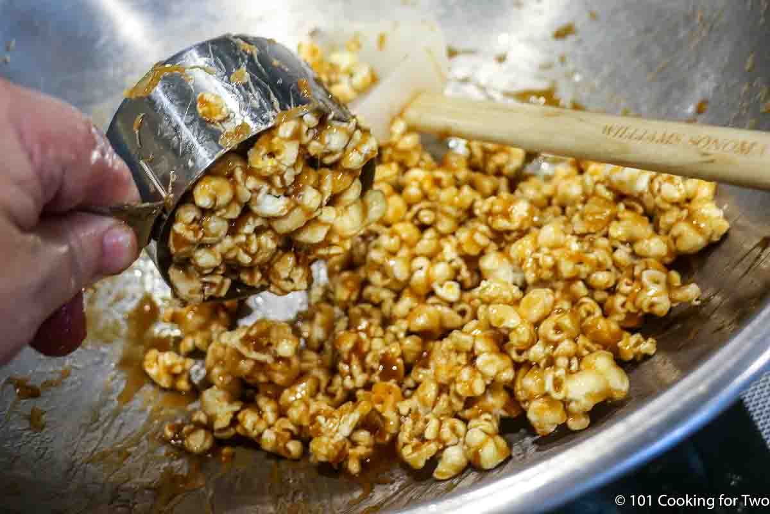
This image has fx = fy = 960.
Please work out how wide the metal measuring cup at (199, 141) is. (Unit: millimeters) 85 mm.
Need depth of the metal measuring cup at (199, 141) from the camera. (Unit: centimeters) 32.7 cm.
